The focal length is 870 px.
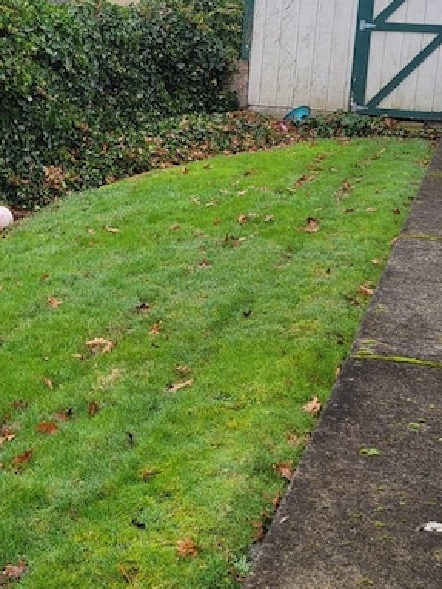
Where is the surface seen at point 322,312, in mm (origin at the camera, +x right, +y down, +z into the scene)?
(518, 91, 4541)

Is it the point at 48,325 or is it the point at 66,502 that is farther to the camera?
the point at 48,325

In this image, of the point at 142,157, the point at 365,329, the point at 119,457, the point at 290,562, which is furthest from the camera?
the point at 142,157

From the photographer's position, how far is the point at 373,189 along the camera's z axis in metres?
7.23

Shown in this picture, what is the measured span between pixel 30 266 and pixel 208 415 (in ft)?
8.03

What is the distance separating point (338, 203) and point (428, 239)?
3.92 ft

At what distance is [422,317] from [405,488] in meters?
1.59

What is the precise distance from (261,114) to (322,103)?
0.81m

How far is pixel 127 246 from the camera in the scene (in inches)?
234

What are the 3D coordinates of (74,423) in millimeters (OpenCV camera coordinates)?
(-606, 532, 3586)

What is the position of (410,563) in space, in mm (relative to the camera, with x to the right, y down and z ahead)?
(540, 772, 2595)

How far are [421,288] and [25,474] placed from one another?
8.34 feet

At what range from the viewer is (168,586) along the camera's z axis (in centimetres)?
255

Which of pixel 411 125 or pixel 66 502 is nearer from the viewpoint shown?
pixel 66 502

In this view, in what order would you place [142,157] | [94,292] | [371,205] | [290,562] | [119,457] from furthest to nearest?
[142,157]
[371,205]
[94,292]
[119,457]
[290,562]

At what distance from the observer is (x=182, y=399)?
375 centimetres

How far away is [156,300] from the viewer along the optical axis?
493 centimetres

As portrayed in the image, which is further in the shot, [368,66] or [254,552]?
[368,66]

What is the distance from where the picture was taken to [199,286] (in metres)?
5.09

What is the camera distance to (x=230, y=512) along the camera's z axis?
9.52ft

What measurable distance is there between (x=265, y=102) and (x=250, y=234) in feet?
18.1

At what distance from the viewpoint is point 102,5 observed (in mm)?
10101

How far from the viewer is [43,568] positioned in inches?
105
